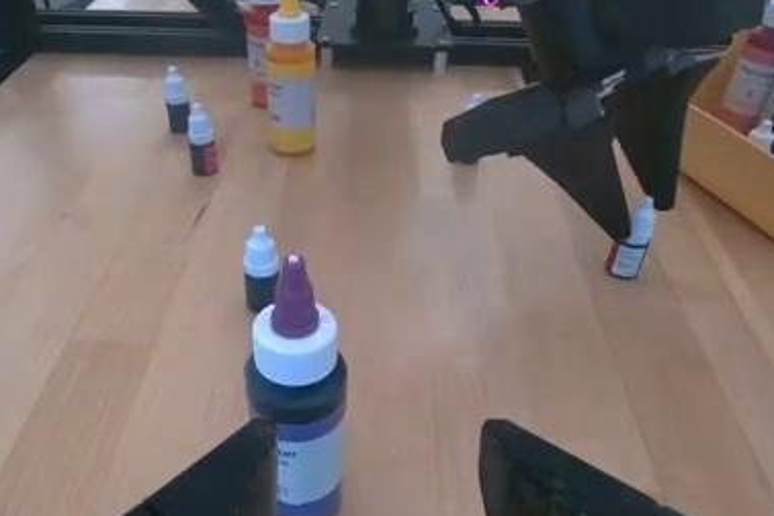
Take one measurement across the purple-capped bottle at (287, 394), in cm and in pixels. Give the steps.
Real size ~ 3.1 cm
Opposite edges: (248, 394), (345, 394)
Size in the image = 345 - 248 = 97 px
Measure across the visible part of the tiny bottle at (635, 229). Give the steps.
Real size ~ 4.5 cm
Opposite edges: (620, 277), (646, 198)
Size in the image = sqrt((646 - 620)**2 + (277 - 198)**2) = 83 px
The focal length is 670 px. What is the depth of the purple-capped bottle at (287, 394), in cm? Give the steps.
Depth = focal length * real size / size in the image = 670 * 3.1 / 97 = 21.4 cm
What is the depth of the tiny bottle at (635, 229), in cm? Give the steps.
Depth = focal length * real size / size in the image = 670 * 4.5 / 83 = 36.3 cm
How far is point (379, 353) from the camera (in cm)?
33.2
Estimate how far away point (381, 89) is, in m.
0.58
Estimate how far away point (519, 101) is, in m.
0.31
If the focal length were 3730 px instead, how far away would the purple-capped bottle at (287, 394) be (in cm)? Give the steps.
Depth = focal length * real size / size in the image = 3730 * 3.1 / 97 = 119.2 cm
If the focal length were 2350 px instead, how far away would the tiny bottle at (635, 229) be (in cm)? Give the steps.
Depth = focal length * real size / size in the image = 2350 * 4.5 / 83 = 127.4 cm
